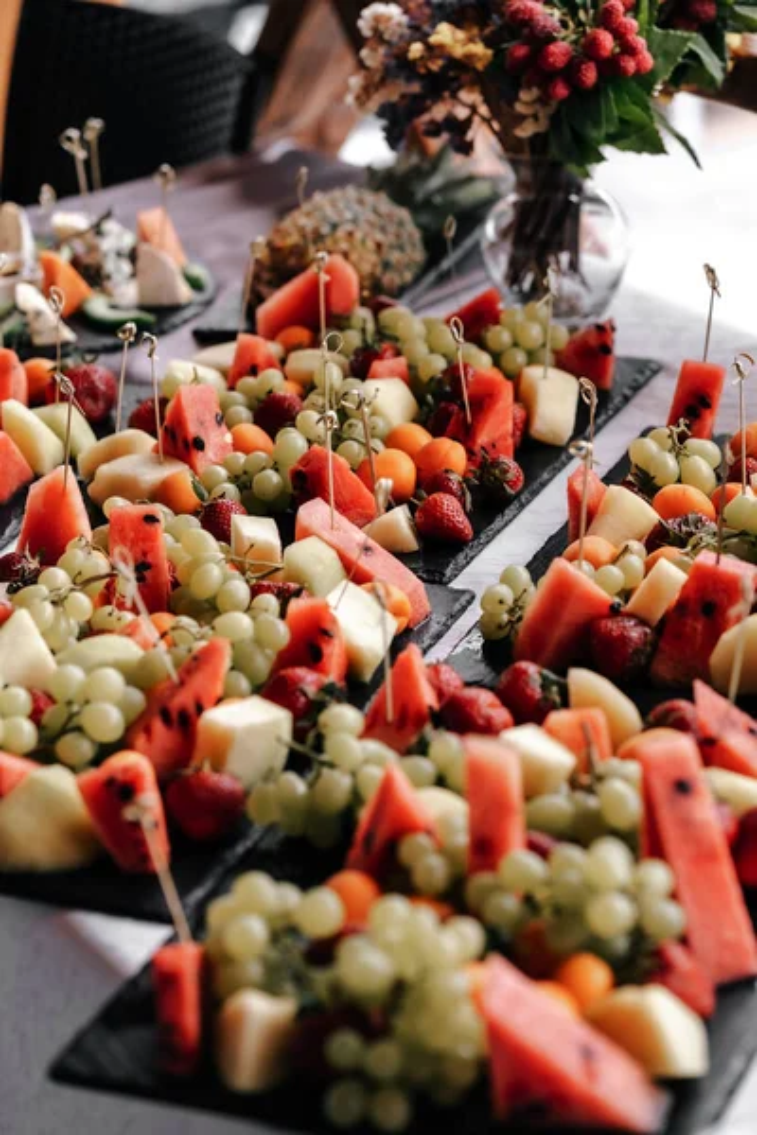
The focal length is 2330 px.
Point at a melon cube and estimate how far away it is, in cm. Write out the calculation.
Position in the image: (655, 1030)
Opposite edges: (602, 997), (708, 1065)
Apparent size = sqrt((708 - 602)^2 + (1065 - 997)^2) = 126 px
Real size: about 5.5 cm
Distance = focal length * real size / apparent size = 2330 * 5.5 / 126 = 101.7 cm
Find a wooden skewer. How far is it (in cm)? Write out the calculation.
Position in the image: (156, 392)
Opposite edges: (148, 331), (161, 464)
Apparent size = sqrt((161 - 148)^2 + (464 - 331)^2) = 134 px
Real size: about 9.2 cm
Distance = focal length * real size / apparent size = 2330 * 9.2 / 134 = 160.0 cm
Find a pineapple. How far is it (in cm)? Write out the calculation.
Position in the image: (349, 237)
Opposite edges: (265, 243), (421, 239)
Apparent size = sqrt((421 - 265)^2 + (243 - 239)^2) = 156 px
Real size: about 12.3 cm
Distance = focal length * real size / apparent size = 2330 * 12.3 / 156 = 183.7 cm
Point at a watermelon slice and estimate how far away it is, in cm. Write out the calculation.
Position in the image: (559, 1060)
Opposite edges: (477, 994), (653, 1132)
Apparent size = sqrt((653 - 477)^2 + (1132 - 994)^2) = 224 px
Real size: about 9.5 cm
Distance = focal length * real size / apparent size = 2330 * 9.5 / 224 = 98.8 cm
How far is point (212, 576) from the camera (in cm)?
133.3
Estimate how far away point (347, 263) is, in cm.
178.7
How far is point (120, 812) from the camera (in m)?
1.157
